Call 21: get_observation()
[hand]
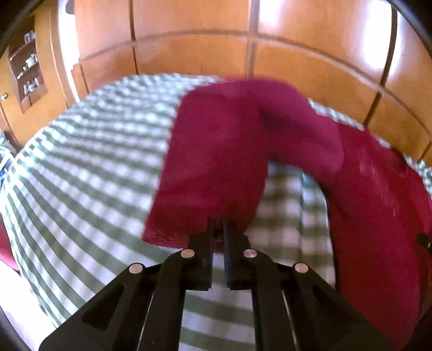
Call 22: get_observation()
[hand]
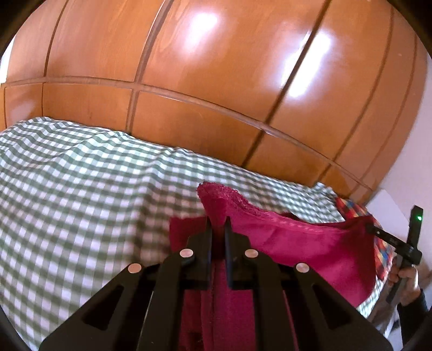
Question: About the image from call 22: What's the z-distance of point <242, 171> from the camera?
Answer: The depth is 0.458m.

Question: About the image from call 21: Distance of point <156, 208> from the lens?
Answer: About 0.125m from the camera.

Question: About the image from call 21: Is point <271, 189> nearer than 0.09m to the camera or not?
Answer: no

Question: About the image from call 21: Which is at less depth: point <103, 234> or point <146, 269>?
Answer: I'd say point <146, 269>.

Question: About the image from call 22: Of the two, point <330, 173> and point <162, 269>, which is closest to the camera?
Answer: Point <162, 269>.

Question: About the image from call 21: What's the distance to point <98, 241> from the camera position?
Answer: 0.131m or so.

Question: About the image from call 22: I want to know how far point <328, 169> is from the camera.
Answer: Close to 0.610m.

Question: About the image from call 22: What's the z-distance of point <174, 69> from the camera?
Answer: About 0.330m.

